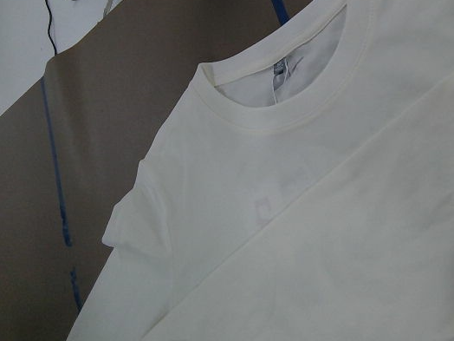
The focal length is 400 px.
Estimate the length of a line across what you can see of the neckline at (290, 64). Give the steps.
Physical size ~ 17.5 cm
Opposite edges: (219, 116), (371, 7)
Apparent size = sqrt((371 - 219)**2 + (116 - 7)**2) = 187 px
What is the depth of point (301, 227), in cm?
33.8
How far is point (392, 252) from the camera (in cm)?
29.4
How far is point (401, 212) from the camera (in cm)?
29.4
